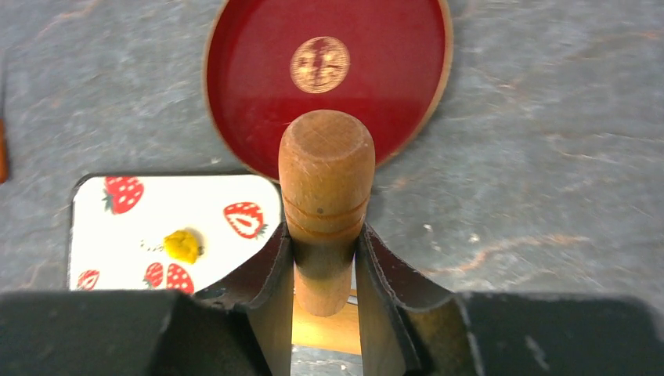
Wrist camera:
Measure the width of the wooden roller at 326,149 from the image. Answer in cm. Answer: approx. 2.7 cm
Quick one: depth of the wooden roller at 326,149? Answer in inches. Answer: approx. 3.7 in
